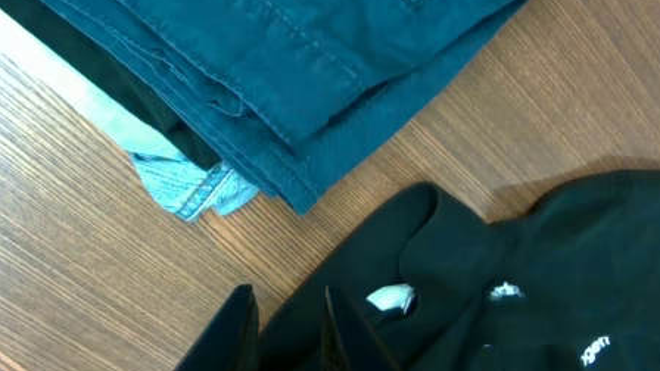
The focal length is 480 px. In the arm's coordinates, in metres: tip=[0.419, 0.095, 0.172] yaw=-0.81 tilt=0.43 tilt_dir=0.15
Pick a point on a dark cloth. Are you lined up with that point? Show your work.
Dark cloth: pixel (628, 256)
Where the gripper would land: (215, 176)
Error right in the image ≈ 0.312 m
Error up in the image ≈ -0.079 m
Image right, in the arm's axes = (cos(yaw), sin(yaw)) = (cos(-0.81), sin(-0.81)) = (0.689, -0.724)
Image up, in the arm's axes = (-sin(yaw), cos(yaw)) = (0.724, 0.689)
Move = error right × image right + error up × image up = 0.312 × (0.689, -0.724) + (-0.079) × (0.724, 0.689) = (0.158, -0.280) m
Target = tip + move = (0.419, 0.095) + (0.158, -0.280) = (0.577, -0.185) m
Length of the move = √(0.158² + (-0.280)²) = 0.322 m
Lined up (within 0.02 m)? 0.322 ≥ 0.02, so no
